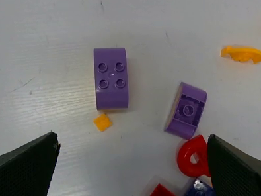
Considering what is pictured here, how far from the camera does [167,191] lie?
0.28m

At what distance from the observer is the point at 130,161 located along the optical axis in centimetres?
30.2

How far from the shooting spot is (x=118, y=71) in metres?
0.25

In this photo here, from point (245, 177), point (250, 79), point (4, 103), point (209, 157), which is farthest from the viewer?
point (250, 79)

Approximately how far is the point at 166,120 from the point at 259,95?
0.13 metres

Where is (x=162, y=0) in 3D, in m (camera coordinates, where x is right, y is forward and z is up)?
(0.040, 0.324, 0.121)

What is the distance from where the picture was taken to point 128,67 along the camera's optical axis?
0.31 meters

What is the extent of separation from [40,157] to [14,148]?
0.619 feet

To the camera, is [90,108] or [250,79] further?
[250,79]

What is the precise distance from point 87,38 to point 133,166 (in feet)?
0.52

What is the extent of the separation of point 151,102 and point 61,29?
135 millimetres

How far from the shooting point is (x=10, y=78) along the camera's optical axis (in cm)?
29.8

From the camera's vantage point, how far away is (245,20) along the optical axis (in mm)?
333

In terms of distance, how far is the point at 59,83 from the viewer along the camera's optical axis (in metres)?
0.30

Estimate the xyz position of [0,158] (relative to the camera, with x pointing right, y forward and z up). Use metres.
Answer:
(-0.051, 0.102, -0.024)

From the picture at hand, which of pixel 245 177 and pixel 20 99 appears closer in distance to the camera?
pixel 245 177

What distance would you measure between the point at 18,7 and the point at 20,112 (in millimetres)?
121

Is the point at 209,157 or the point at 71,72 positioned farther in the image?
the point at 71,72

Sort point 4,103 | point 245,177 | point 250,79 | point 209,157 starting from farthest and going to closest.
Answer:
point 250,79, point 4,103, point 209,157, point 245,177

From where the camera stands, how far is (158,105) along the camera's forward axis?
31.2 centimetres

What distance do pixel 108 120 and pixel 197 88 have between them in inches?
4.58

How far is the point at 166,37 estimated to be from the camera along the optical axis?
32.0 centimetres

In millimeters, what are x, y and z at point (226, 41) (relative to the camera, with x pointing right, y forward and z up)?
(123, 328, 72)
